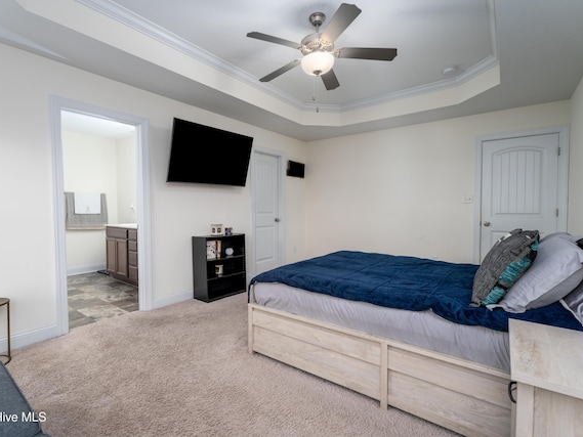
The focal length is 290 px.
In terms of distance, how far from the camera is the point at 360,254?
330 centimetres

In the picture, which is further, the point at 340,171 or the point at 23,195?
the point at 340,171

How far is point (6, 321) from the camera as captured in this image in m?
2.30

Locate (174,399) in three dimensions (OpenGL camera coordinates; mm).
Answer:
(-719, -1113, -1782)

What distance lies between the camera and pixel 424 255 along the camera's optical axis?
14.6 ft

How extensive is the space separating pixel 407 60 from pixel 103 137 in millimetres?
5368

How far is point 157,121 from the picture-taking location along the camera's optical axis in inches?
131

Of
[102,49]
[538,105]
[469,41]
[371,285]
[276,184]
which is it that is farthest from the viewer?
[276,184]

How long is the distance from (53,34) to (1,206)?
140 centimetres

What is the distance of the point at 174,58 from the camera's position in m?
2.75

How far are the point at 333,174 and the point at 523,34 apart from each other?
3.27m

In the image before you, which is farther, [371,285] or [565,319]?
[371,285]

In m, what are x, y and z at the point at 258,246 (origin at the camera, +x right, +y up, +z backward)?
(-0.54, -0.44, -4.73)

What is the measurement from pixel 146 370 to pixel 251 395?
829 millimetres

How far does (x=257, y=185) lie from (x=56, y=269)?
110 inches

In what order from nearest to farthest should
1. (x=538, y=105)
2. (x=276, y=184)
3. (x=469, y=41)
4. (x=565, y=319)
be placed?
(x=565, y=319) < (x=469, y=41) < (x=538, y=105) < (x=276, y=184)

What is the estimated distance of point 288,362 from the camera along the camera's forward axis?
84.2 inches

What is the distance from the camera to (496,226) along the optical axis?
12.9 feet

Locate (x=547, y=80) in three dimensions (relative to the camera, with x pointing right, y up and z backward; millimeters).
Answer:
(2487, 1348, -2961)

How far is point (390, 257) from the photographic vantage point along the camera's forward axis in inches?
123

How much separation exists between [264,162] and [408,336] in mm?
3659

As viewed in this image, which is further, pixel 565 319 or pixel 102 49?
pixel 102 49

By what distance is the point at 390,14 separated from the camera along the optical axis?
2.42 metres
